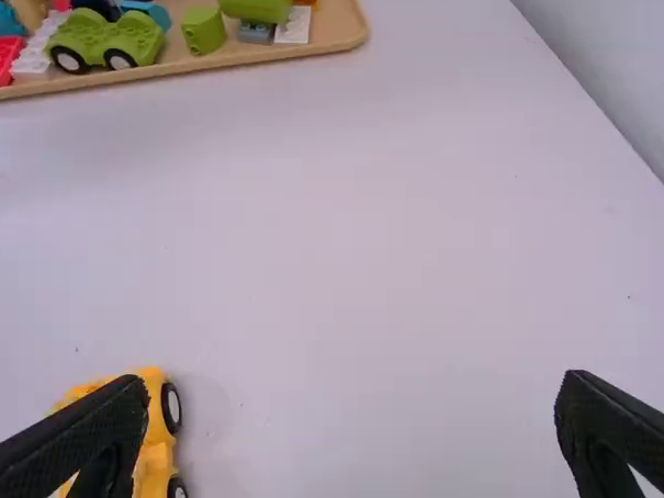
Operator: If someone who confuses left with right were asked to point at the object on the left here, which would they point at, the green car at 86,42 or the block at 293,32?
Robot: The block
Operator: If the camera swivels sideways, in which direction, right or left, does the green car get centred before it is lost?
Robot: Left
